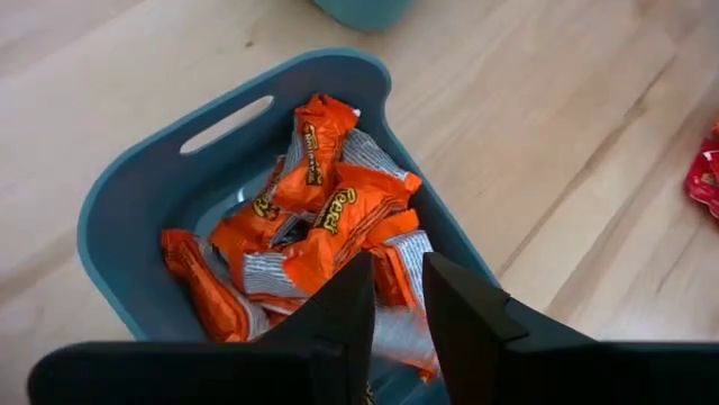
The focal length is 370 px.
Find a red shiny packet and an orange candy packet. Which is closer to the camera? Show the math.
Red shiny packet: pixel (702, 186), depth ≈ 32.0 cm
Orange candy packet: pixel (326, 119), depth ≈ 19.1 cm
Comparison: 19.1 < 32.0
Closer to the camera: orange candy packet
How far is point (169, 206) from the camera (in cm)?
18.4
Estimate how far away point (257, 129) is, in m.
0.186
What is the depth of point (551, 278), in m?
0.273
